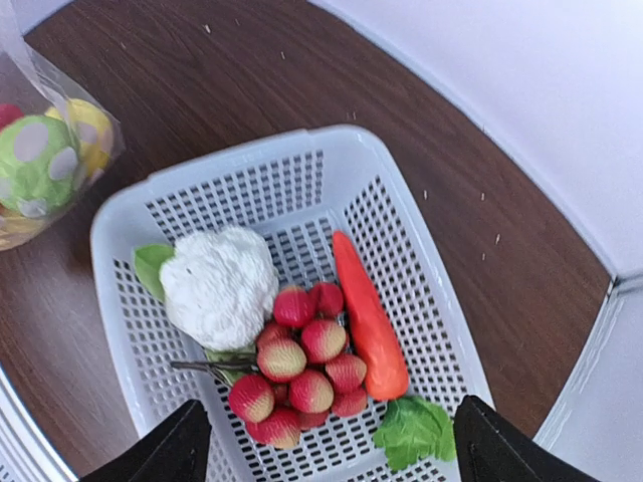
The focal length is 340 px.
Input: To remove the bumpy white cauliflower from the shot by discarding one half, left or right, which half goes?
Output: Left.
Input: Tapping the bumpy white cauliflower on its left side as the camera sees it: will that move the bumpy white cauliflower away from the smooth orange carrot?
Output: No.
